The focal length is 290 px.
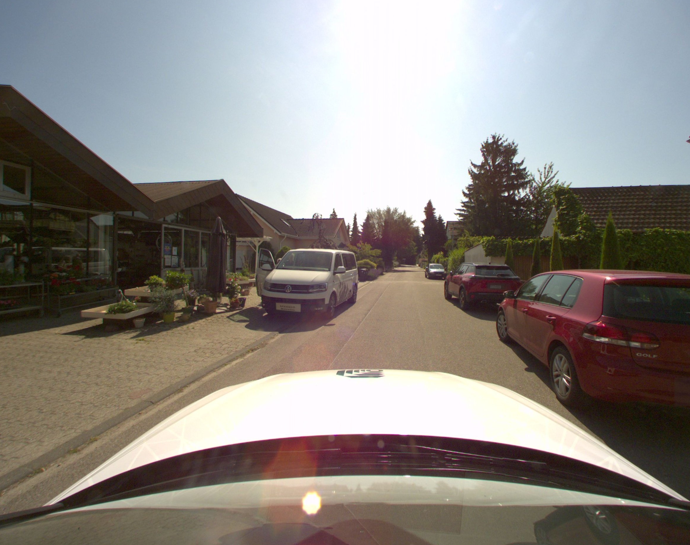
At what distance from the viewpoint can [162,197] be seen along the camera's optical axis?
9012mm

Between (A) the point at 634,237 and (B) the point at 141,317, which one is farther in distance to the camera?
(A) the point at 634,237

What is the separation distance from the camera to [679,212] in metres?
12.2

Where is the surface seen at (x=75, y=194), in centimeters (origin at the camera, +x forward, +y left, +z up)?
(882, 806, 233)

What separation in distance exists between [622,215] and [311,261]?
1443 cm

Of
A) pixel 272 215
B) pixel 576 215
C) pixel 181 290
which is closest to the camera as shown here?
pixel 181 290

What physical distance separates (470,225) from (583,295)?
3835cm

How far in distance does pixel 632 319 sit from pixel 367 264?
83.5ft

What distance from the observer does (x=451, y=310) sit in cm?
853

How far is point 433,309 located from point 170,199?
9.02 metres

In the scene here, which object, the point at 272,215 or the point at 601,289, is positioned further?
the point at 272,215

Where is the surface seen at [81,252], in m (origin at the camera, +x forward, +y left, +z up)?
(8.94, 7.93, 0.61)

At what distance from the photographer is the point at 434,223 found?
170 ft

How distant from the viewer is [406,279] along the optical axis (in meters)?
23.8

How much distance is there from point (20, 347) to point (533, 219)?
4054cm

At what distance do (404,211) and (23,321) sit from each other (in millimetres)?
49683

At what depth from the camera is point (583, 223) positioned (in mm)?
12497

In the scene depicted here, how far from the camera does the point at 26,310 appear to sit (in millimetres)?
7262

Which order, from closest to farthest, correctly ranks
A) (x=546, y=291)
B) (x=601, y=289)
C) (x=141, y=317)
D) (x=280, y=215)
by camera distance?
1. (x=601, y=289)
2. (x=546, y=291)
3. (x=141, y=317)
4. (x=280, y=215)

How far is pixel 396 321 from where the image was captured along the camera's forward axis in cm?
693

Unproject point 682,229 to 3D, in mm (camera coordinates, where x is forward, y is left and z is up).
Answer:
(11301, -14085, 1757)

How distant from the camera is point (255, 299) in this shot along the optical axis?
1012 centimetres

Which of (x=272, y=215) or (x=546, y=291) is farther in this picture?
(x=272, y=215)
